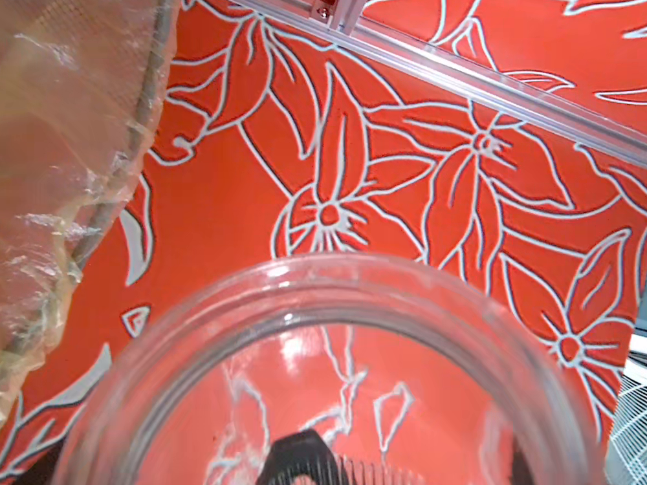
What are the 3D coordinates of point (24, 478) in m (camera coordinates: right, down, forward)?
(-0.055, 0.040, 0.080)

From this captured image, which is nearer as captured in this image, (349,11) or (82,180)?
(82,180)

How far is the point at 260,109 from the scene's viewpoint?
1.932 ft

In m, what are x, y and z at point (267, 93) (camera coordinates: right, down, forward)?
(-0.079, -0.196, 0.590)

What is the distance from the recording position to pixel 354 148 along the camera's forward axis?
0.608 meters

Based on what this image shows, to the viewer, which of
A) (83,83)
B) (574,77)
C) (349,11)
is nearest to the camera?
(83,83)

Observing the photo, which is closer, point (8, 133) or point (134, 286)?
point (8, 133)

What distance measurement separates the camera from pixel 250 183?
23.13 inches

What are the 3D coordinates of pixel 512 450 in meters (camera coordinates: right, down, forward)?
(0.047, 0.049, 0.117)

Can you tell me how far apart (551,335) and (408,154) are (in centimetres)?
31.9

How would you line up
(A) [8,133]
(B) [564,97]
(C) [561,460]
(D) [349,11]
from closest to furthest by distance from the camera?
1. (C) [561,460]
2. (A) [8,133]
3. (D) [349,11]
4. (B) [564,97]

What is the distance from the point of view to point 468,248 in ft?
2.083

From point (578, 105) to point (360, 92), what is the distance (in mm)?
309

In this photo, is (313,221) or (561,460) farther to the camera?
(313,221)

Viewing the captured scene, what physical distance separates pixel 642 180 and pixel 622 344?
9.18 inches

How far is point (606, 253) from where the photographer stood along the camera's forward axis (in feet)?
2.196

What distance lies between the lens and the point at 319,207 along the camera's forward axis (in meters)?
0.601

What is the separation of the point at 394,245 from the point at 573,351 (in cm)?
30.0

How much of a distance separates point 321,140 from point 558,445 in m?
0.536

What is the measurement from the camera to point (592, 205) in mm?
667

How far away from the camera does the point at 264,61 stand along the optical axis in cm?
58.9

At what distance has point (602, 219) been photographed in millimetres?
669

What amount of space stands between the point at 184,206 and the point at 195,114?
119 millimetres
